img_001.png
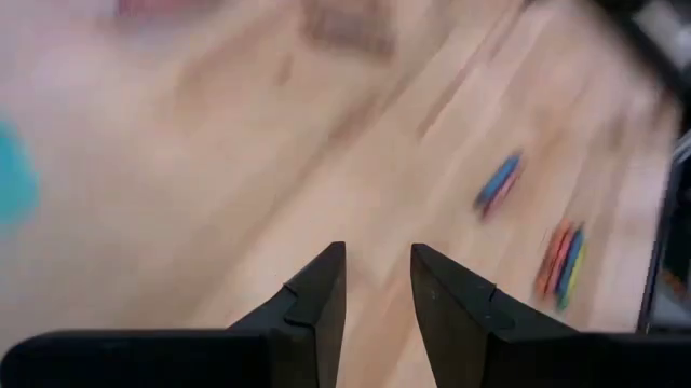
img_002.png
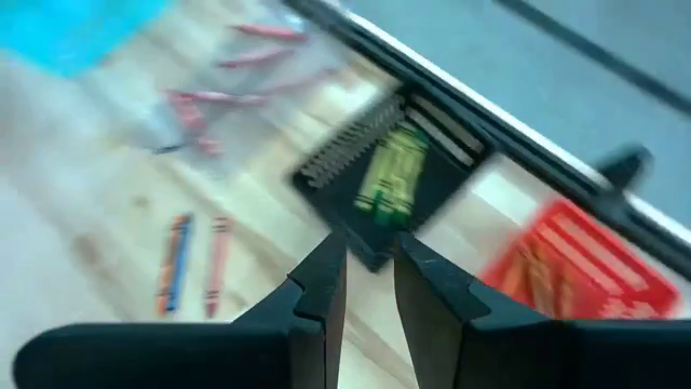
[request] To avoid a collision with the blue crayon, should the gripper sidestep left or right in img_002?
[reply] right
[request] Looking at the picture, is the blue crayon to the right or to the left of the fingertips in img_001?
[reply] right
